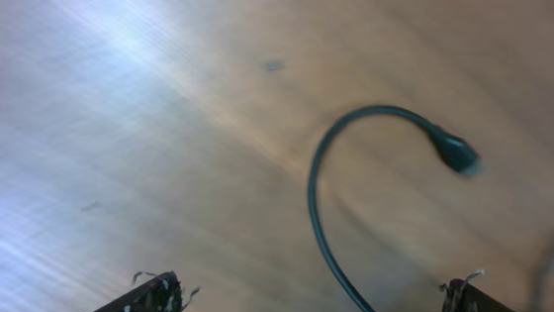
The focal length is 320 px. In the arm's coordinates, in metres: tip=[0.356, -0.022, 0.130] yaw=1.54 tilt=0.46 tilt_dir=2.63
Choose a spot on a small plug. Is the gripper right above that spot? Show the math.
Small plug: at (458, 155)
Going straight down, the gripper lands at: (271, 214)
Offset right in the image: about 0.153 m
Offset up in the image: about 0.046 m
Image right, in the arm's axes = (cos(yaw), sin(yaw)) = (cos(1.54), sin(1.54)) = (0.031, 1.000)
Image up, in the arm's axes = (-sin(yaw), cos(yaw)) = (-1.000, 0.031)
Move = offset right * image right + offset up * image up = 0.153 * (0.031, 1.000) + 0.046 * (-1.000, 0.031) = (-0.041, 0.154) m
Goal = tip + move = (0.356, -0.022) + (-0.041, 0.154) = (0.315, 0.132) m
Distance to move = sqrt((-0.041)^2 + 0.154^2) = 0.159 m
Lined up (within 0.02 m)? 0.159 >= 0.02, so no
